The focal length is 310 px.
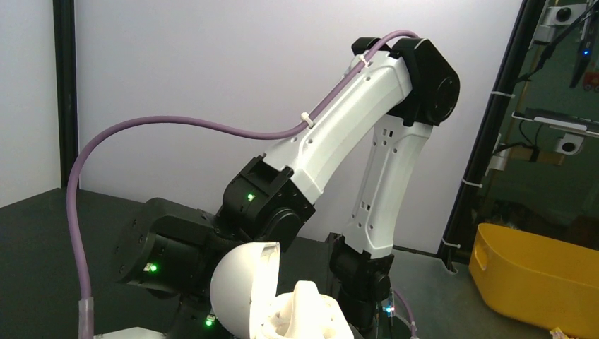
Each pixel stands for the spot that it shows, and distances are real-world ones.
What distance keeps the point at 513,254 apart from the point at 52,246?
954 mm

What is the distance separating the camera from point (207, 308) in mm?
275

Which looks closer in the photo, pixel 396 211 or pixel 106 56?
pixel 396 211

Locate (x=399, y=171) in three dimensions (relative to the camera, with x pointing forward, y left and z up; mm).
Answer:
(398, -126, 0)

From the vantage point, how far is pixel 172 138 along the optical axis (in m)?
0.76

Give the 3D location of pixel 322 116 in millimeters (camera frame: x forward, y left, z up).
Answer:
(318, -21, 57)

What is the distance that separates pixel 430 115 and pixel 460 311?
0.42 metres

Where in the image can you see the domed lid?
(240, 285)

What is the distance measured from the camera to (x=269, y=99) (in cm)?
70.9

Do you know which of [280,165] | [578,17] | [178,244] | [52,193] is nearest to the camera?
[178,244]

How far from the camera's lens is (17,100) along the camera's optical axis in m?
0.65

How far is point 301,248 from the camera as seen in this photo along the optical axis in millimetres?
703

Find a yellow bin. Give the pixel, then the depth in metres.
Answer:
(536,275), 0.530 metres

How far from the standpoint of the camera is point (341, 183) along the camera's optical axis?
29.60 inches

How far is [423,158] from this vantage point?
2.352 ft

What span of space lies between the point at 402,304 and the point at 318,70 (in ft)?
1.66

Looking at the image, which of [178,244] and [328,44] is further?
[328,44]

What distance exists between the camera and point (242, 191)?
30.0 centimetres

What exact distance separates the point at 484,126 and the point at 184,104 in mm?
689
